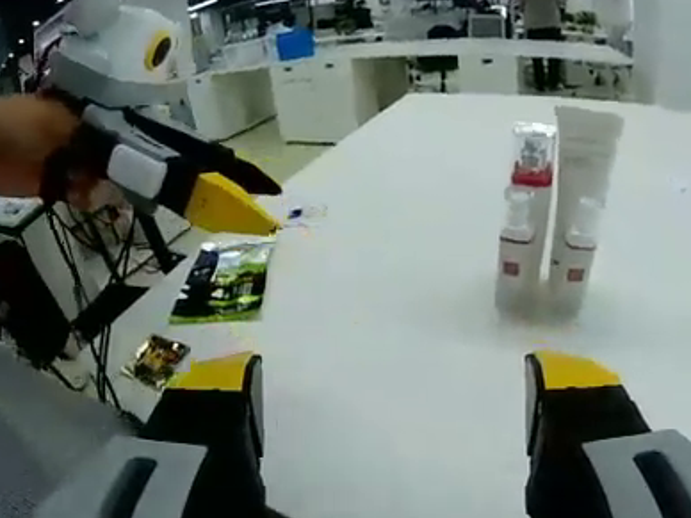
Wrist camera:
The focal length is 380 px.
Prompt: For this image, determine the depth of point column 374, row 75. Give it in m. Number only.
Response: 2.80

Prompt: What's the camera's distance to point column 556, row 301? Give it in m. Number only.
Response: 0.31

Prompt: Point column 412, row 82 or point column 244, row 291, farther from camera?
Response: point column 412, row 82

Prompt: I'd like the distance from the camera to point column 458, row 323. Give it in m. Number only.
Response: 0.34

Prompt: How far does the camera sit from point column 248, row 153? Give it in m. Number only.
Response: 3.12

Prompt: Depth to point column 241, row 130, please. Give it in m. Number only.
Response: 3.68

